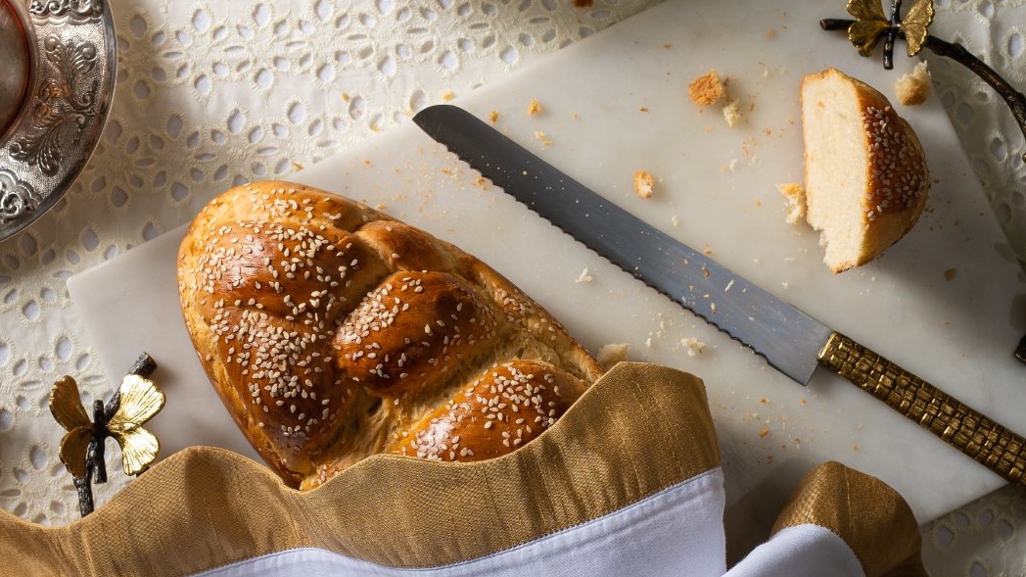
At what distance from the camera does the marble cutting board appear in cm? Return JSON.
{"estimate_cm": 75.4}
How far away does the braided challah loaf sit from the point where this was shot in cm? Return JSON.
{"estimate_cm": 66.8}
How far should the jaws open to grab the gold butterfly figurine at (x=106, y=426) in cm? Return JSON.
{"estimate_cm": 5.4}
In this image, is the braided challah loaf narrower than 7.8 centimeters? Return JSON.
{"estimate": false}
